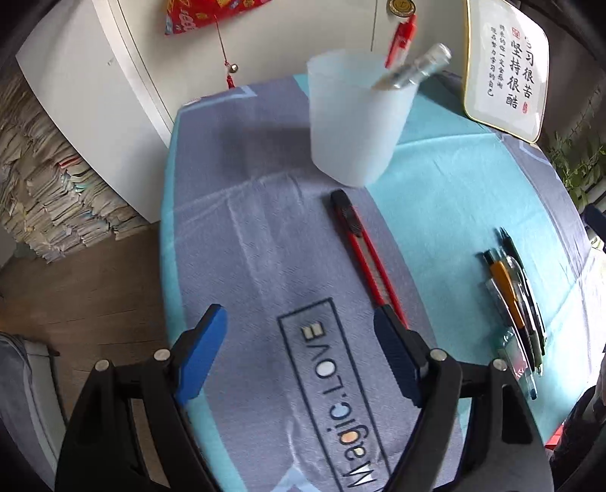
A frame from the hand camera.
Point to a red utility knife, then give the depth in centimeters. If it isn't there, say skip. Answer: x=364, y=252, 16 cm
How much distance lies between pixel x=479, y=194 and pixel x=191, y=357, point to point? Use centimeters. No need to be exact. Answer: Going straight from pixel x=479, y=194 to pixel x=191, y=357 covers 27 cm.
